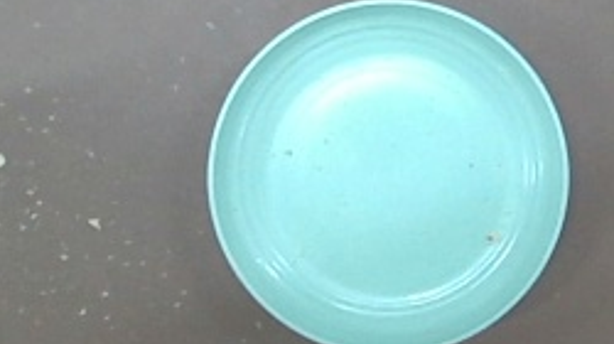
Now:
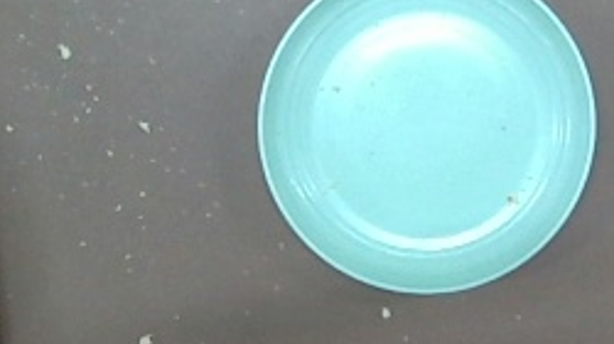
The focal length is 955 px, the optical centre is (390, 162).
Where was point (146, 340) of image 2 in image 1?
out of view
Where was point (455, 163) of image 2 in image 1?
[426, 210]
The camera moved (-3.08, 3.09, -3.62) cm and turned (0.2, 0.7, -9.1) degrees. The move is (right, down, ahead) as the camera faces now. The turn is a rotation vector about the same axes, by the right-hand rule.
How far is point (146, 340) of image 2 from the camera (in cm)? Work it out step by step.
Same point in image 1: out of view, so can't triangulate
Depth ≈ 59.7 cm
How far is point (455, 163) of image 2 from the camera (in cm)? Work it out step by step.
Same point in image 1: (426, 210)
Lens distortion: small
Without the rotation = (426, 210) rotated by (-0.2, -0.7, 9.1) degrees = (406, 217)
Shift in y = 217 − 163 = 54 px
Pixels from centre = 217 − 162 = 55 px
Depth = (focal length × move down − pixels from centre × move ahead) / shift = (955 × 3.09 − 55 × (-3.62)) / 54 = (2950.95 − (-199.1)) / 54 = 3150.05 / 54 = 58.3 cm
